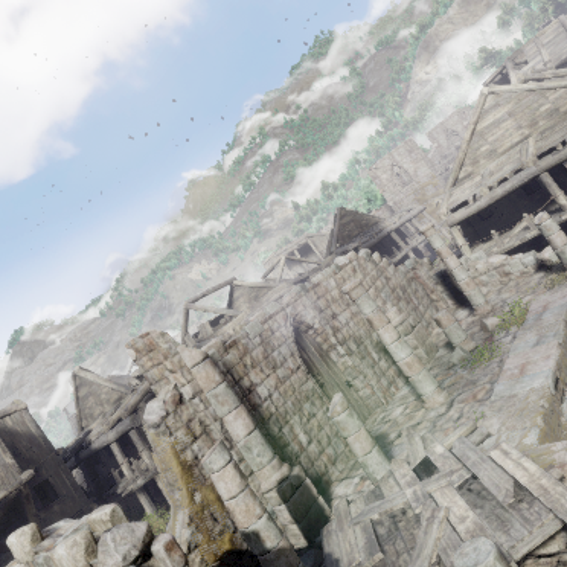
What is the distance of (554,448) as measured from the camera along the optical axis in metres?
8.76

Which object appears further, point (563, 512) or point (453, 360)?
point (453, 360)

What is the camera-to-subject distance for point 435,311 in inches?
882

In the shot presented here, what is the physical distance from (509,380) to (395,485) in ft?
12.0

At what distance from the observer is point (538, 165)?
2124 centimetres

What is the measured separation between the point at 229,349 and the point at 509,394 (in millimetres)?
6648

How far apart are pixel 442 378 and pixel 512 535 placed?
8.72m

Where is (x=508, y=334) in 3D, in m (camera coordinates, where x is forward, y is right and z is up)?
(15.94, 6.87, -1.51)

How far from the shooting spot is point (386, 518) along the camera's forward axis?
9640 mm

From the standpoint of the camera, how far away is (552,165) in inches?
825

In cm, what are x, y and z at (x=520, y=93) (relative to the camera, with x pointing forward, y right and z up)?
(2251, 1067, 869)

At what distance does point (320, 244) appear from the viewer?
67.0 m

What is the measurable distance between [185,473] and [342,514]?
344 centimetres

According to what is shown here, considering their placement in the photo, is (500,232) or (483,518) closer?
(483,518)

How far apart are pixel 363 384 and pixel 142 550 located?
12061 mm

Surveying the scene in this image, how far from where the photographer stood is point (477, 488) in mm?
8584

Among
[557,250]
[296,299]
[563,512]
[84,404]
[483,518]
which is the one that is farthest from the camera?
[84,404]

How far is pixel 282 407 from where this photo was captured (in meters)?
13.6

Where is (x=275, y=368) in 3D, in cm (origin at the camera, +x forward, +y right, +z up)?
(1403, -29, -234)

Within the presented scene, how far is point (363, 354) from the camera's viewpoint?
1711 cm

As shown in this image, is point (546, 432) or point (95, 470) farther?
point (95, 470)

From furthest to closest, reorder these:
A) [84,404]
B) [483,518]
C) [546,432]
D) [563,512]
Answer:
[84,404]
[546,432]
[483,518]
[563,512]

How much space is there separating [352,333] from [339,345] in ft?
3.68
